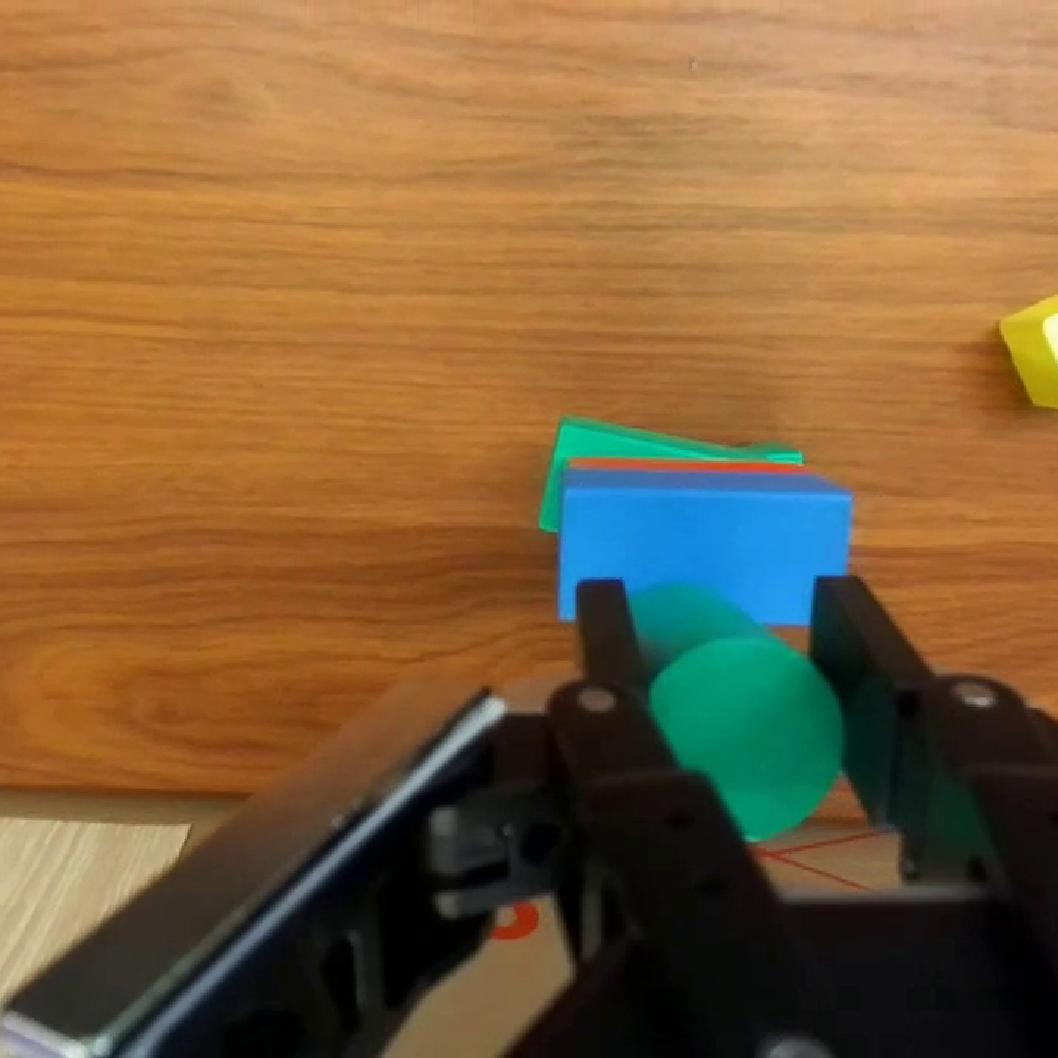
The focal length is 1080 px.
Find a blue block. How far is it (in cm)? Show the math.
Pixel: (739, 534)
Endpoints: (560, 543), (848, 551)
Apparent size = √((848 − 560)² + (551 − 543)²) = 288 px
Actual size ≈ 6.0 cm
Distance from the camera = focal length × actual size ÷ apparent size = 1080 × 6.0 ÷ 288 = 22.5 cm
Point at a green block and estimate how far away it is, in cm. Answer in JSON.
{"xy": [589, 438], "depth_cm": 27.7}
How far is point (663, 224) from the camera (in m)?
0.324
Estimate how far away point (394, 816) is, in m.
0.104
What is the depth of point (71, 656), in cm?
35.1
